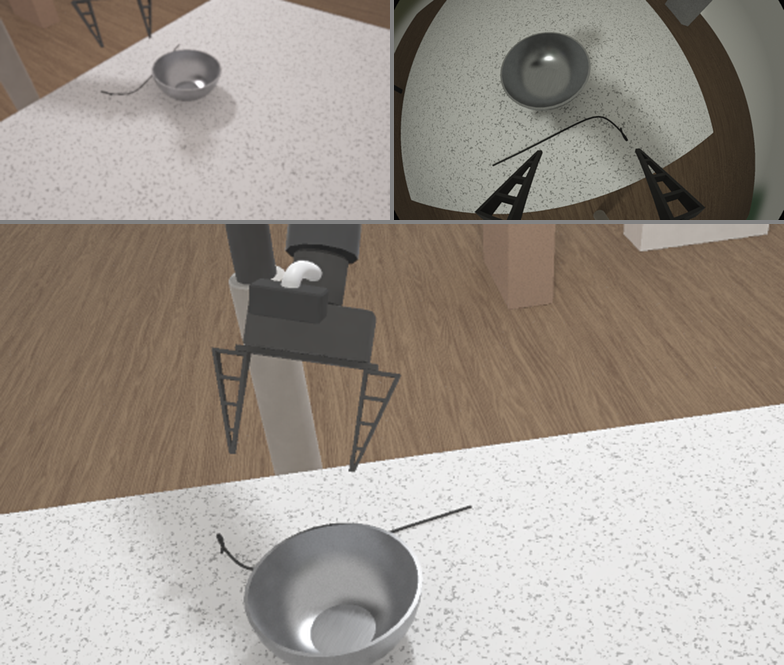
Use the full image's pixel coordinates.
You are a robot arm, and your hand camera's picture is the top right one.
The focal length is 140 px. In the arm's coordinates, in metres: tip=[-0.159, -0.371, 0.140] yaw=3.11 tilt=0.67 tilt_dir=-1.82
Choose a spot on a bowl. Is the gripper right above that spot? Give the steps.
Bowl: pixel (545, 71)
Going straight down, the gripper lands at: (580, 149)
Gap right in the image ≈ -0.068 m
Gap up in the image ≈ 0.143 m
Image right, in the arm's axes = (cos(yaw), sin(yaw)) = (cos(3.11), sin(3.11)) = (-1.000, 0.032)
Image up, in the arm's axes = (-sin(yaw), cos(yaw)) = (-0.032, -1.000)
Move = gap right × image right + gap up × image up = -0.068 × (-1.000, 0.032) + 0.143 × (-0.032, -1.000) = (0.063, -0.145) m
Target = tip + move = (-0.159, -0.371) + (0.063, -0.145) = (-0.096, -0.516) m
Distance to move = √(0.063² + (-0.145)²) = 0.158 m
Lined up (within 0.02 m)? 0.158 ≥ 0.02, so no
